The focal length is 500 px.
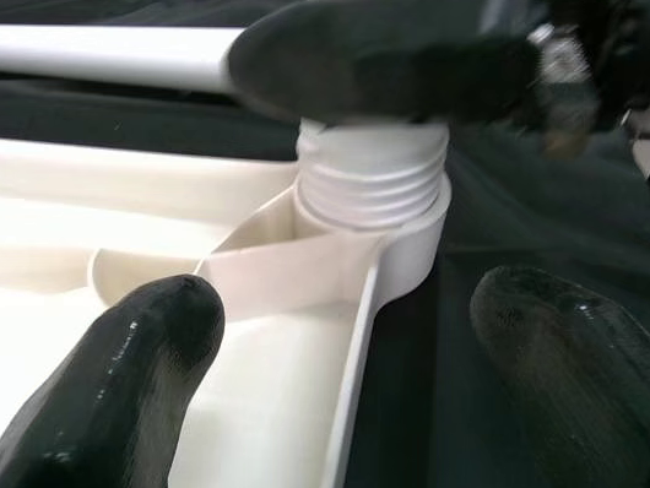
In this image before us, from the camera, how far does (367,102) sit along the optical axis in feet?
0.429

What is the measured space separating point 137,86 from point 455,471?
0.946 ft

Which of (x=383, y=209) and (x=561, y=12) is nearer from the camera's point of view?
(x=561, y=12)

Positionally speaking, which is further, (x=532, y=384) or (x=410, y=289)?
(x=410, y=289)

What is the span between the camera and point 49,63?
31.6 cm

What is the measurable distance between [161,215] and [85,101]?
0.138m

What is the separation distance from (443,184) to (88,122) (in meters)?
0.215

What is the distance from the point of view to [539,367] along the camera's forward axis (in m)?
0.080

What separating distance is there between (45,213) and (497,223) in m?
0.200

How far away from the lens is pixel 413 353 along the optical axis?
170mm

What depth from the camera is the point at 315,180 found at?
0.544 ft

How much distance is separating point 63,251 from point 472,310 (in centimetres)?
16.4

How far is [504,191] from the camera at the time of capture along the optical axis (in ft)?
0.786

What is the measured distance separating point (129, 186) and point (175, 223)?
2.7cm

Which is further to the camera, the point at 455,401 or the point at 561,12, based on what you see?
the point at 455,401

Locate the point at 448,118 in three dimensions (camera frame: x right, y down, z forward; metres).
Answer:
(0.032, -0.033, 0.134)

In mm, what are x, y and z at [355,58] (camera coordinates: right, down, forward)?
(7, -45, 123)

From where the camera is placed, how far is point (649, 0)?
0.107 meters

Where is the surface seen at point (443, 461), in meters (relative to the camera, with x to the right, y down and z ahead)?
(0.033, 0.061, 0.141)

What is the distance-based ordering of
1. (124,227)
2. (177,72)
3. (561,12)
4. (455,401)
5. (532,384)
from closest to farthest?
1. (532,384)
2. (561,12)
3. (455,401)
4. (124,227)
5. (177,72)

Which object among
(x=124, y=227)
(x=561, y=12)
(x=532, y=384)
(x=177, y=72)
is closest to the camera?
(x=532, y=384)

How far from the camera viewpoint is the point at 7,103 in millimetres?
303

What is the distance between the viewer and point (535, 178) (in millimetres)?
247
